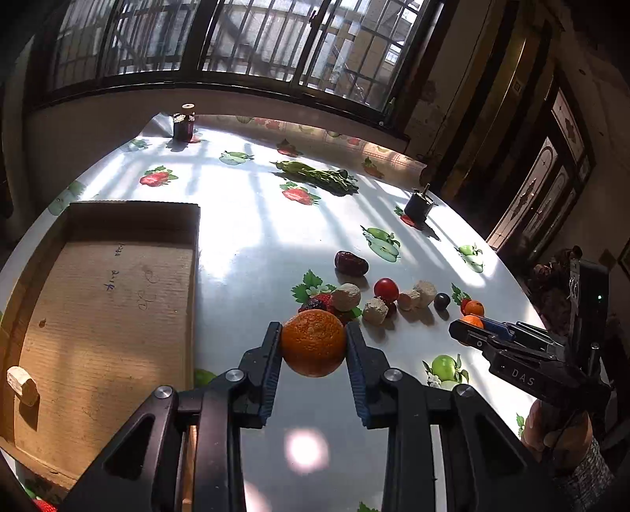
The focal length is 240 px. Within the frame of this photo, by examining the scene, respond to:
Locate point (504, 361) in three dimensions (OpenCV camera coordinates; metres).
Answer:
(0.144, 0.073, 0.130)

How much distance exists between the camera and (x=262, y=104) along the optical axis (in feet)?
3.393

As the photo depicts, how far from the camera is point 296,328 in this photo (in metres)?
0.116

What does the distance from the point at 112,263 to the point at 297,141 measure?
1.914 ft

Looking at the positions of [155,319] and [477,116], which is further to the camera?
[477,116]

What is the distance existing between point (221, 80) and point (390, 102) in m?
1.002

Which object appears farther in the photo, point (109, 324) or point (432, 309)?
point (432, 309)

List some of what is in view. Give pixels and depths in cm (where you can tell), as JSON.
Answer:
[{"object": "mandarin", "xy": [314, 342], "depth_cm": 11.1}, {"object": "shallow cardboard tray", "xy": [102, 315]}]

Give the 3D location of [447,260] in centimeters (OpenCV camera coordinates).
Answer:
(26.9, -1.1, 43.8)

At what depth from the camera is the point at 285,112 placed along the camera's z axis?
3.578ft

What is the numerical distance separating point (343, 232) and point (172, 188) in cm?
29.0

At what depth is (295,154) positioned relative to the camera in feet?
1.992

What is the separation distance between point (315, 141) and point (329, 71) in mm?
859

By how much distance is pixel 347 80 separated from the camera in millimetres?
1128

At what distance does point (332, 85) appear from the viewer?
44.13 inches

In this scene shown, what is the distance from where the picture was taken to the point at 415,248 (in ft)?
1.393

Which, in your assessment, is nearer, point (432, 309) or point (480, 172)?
point (432, 309)

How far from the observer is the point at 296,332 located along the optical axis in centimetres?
11.4
